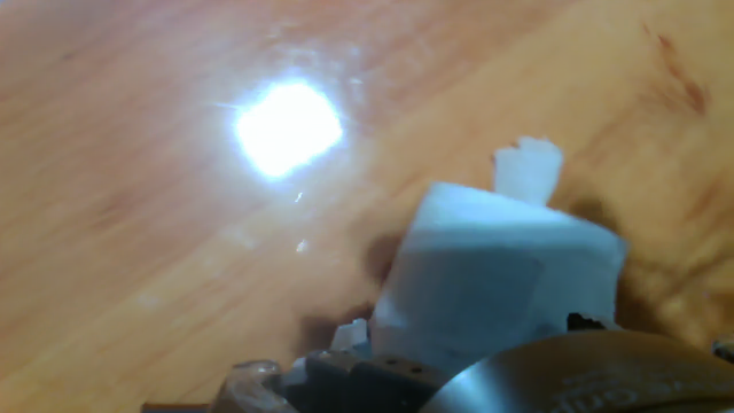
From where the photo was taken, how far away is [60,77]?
0.894ft

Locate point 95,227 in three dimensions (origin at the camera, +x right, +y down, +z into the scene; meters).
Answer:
(-0.148, 0.009, 0.277)

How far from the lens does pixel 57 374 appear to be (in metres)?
0.28

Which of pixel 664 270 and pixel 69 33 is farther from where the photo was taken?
pixel 664 270

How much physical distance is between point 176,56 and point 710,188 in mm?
307

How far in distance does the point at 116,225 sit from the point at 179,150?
0.05m

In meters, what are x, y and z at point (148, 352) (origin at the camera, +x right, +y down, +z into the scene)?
(-0.122, 0.077, 0.280)

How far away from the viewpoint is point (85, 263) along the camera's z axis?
0.908ft

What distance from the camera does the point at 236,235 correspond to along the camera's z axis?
11.11 inches

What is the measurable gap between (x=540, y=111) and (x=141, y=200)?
0.732 feet

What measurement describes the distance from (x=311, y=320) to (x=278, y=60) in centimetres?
14.3

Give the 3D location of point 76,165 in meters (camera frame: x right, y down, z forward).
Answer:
(-0.157, -0.023, 0.275)

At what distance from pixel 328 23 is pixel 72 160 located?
15.3 centimetres

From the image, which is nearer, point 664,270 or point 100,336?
point 100,336

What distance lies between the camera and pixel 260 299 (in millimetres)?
284

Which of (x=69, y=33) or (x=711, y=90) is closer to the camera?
(x=69, y=33)

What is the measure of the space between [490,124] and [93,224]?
0.22 meters

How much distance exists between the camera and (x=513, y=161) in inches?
11.43

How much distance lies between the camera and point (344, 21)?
0.28 metres

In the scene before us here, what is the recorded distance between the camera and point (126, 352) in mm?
280

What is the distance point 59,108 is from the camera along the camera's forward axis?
273 mm
